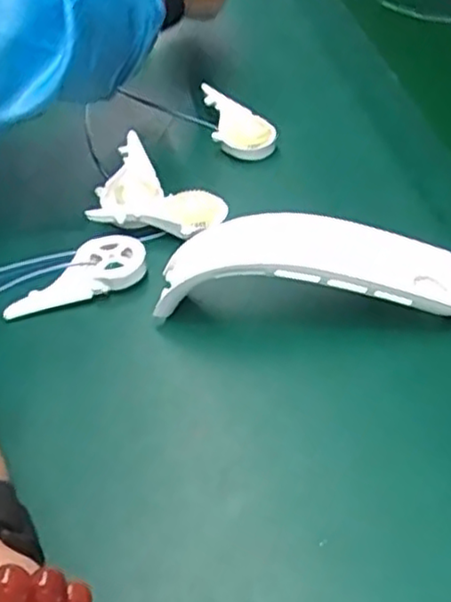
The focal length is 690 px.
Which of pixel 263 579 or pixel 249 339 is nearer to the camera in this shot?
pixel 263 579

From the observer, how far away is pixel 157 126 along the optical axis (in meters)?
0.614

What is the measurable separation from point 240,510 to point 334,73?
0.483m

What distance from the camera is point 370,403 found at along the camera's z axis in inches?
14.51

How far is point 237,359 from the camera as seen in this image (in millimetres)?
409

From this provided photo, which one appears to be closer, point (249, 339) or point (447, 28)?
point (249, 339)

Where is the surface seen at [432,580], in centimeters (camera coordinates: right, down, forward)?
(9.3, 12.5, 29.7)

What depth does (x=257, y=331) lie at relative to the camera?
419 mm

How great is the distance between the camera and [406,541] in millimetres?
310

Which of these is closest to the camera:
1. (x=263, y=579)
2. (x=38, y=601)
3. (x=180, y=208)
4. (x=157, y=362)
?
(x=38, y=601)

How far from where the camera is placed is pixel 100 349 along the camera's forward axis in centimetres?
42.7

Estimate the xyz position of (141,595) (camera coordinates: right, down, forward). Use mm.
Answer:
(-37, 132, 305)

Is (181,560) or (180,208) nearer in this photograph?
(181,560)

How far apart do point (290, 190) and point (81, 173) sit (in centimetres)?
16.9

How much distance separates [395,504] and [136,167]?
0.320 metres

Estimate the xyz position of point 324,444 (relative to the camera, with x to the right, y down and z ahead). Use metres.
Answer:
(0.052, 0.075, 0.352)

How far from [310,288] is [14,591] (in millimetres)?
241

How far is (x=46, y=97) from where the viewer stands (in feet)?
1.510

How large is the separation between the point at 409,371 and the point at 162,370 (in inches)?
5.66

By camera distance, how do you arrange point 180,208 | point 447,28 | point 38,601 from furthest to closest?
1. point 447,28
2. point 180,208
3. point 38,601

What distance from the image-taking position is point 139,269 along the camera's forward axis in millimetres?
451

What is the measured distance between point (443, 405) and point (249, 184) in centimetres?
24.3

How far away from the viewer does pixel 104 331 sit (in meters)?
0.435
